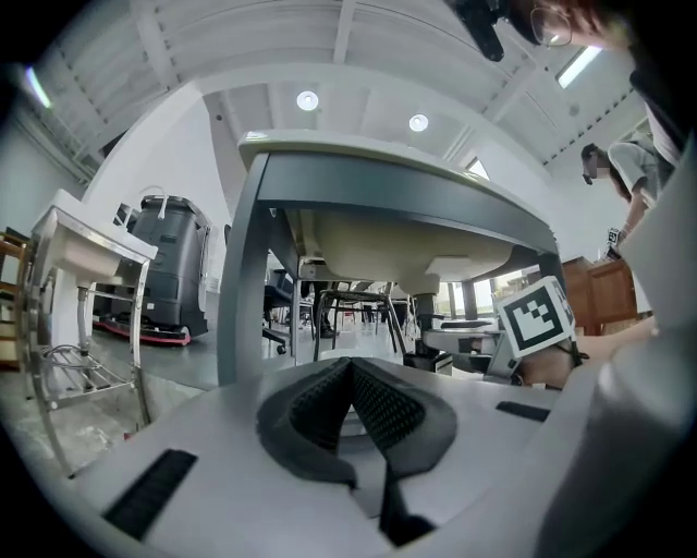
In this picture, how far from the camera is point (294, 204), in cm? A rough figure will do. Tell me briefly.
The depth is 15 cm.
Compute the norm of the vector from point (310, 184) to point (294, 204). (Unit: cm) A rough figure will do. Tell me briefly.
Close to 3 cm.
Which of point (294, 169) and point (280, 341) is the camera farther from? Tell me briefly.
Probably point (280, 341).
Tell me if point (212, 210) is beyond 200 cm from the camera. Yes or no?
Yes.
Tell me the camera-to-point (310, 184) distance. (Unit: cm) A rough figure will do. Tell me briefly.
15 cm or so.
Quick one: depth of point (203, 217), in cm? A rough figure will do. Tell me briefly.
The depth is 102 cm.
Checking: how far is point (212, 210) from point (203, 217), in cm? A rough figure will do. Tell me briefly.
Looks like 229 cm.
